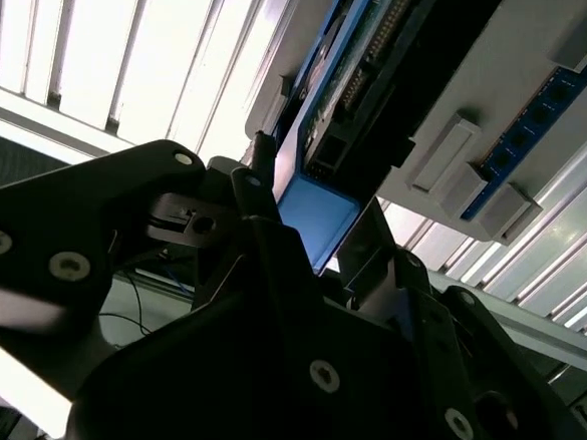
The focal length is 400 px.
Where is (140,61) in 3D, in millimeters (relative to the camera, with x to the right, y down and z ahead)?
(-95, -99, 242)

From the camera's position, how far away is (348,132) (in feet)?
0.353

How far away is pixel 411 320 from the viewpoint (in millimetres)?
91

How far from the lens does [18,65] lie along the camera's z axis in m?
0.243

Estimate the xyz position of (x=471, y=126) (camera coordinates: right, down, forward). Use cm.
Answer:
(10.9, -5.7, 24.5)

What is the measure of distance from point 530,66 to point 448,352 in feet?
0.722

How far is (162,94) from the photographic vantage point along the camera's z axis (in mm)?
253

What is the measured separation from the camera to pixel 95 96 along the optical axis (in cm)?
25.4

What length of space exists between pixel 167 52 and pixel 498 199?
24.2cm

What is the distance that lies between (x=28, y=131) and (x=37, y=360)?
26.4 cm

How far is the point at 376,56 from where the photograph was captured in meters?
0.098

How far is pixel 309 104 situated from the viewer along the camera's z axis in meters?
0.132

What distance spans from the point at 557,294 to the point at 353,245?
11.58 inches

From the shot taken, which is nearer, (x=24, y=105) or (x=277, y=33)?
(x=277, y=33)

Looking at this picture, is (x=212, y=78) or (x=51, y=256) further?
(x=212, y=78)

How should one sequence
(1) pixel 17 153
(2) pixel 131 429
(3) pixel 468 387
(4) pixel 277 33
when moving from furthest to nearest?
(1) pixel 17 153 > (4) pixel 277 33 > (3) pixel 468 387 > (2) pixel 131 429

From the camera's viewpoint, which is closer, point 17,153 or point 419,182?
point 419,182

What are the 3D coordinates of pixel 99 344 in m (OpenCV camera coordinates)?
(-0.032, 0.021, 0.065)

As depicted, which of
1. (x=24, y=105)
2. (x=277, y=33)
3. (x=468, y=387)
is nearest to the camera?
(x=468, y=387)

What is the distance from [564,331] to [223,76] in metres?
0.369

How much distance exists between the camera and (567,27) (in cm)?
22.4

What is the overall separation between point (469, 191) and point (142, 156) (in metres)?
0.223

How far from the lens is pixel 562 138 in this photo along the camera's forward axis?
0.259 metres
